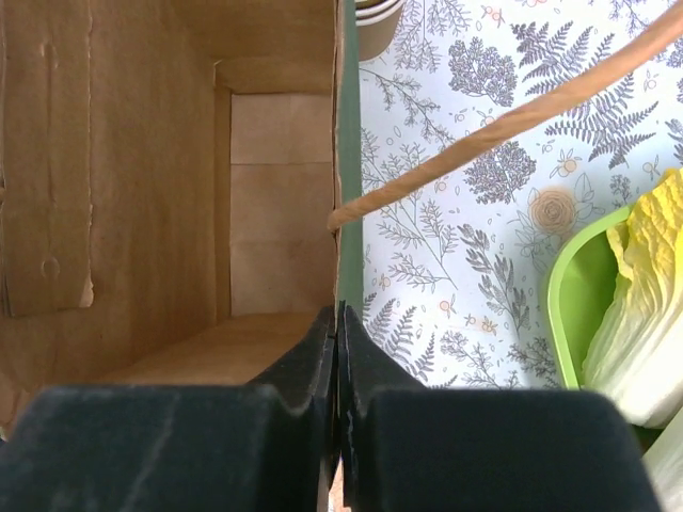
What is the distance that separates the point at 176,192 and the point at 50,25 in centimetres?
11.2

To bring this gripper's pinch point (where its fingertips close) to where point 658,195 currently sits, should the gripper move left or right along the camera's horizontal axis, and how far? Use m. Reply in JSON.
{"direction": "right", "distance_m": 0.204}

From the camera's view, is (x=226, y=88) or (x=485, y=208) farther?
(x=485, y=208)

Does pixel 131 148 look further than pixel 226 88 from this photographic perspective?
No

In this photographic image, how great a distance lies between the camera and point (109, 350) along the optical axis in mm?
202

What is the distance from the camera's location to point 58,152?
17.5cm

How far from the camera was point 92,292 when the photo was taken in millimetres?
192

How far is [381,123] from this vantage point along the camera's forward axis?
15.02 inches

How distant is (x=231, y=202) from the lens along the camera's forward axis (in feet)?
1.18

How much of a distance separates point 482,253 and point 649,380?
152 mm

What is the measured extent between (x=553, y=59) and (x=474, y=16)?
8.1cm

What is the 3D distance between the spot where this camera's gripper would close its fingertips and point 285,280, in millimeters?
222

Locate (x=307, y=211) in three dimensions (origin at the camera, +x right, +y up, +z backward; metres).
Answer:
(-0.030, 0.043, -0.366)

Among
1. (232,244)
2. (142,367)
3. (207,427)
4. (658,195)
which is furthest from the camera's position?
(232,244)

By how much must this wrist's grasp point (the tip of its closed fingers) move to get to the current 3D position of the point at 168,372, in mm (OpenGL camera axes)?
(-88, -39, -66)

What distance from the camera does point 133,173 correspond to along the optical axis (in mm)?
225

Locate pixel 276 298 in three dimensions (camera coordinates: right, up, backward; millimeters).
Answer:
(-57, -33, -366)

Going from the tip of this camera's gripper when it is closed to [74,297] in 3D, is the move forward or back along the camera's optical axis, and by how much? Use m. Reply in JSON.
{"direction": "forward", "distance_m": 0.032}

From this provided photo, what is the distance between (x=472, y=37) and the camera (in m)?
0.38

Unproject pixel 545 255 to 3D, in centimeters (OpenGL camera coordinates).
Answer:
(18.1, 0.5, -37.1)

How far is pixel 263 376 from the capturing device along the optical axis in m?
0.09

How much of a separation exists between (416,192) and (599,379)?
20.8 centimetres

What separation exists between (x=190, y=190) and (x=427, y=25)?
26.3cm

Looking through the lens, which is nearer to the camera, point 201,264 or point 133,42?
point 133,42

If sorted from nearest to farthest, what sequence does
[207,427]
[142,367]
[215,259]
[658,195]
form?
[207,427]
[142,367]
[658,195]
[215,259]

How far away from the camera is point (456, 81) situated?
37.7cm

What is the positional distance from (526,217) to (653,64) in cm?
17.3
